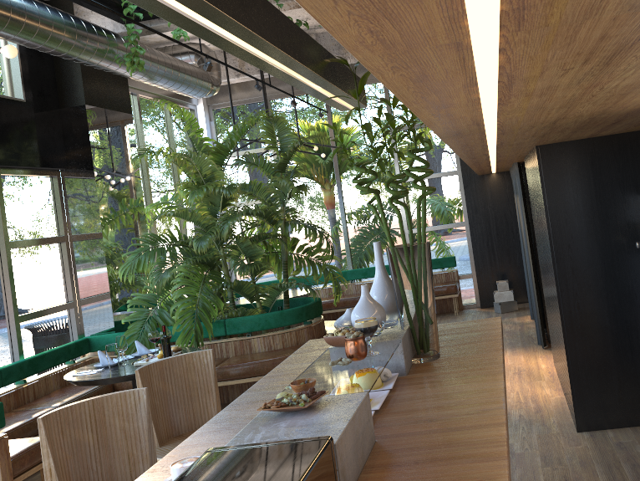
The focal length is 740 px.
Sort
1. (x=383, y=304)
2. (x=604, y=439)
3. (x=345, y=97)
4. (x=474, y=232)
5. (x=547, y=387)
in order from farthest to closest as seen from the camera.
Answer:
(x=474, y=232) → (x=547, y=387) → (x=604, y=439) → (x=345, y=97) → (x=383, y=304)

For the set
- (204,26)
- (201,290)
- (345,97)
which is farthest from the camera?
(201,290)

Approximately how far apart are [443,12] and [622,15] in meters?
0.39

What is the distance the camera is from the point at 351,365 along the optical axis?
107 inches

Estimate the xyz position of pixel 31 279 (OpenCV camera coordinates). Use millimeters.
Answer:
(-2801, 369, 7677)

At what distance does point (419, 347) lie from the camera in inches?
128

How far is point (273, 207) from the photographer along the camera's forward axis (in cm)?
839

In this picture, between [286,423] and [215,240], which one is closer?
[286,423]

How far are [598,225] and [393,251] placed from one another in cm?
238

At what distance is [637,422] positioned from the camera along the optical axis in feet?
16.5

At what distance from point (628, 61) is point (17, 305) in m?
6.81

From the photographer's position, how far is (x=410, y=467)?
6.66 feet

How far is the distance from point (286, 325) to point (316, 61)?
16.8 ft

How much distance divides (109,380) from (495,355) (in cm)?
373

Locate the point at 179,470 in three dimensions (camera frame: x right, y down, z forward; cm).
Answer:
(-38, 63, 216)

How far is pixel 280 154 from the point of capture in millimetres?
8363

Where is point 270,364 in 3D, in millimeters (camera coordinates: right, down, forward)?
(-459, 1170, 7275)

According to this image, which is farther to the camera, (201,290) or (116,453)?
(201,290)

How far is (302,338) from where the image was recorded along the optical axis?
25.8ft

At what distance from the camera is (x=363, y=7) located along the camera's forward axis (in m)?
1.00

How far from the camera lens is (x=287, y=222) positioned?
8.44 metres

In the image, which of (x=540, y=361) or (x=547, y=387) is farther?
(x=540, y=361)

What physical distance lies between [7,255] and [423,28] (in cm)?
684
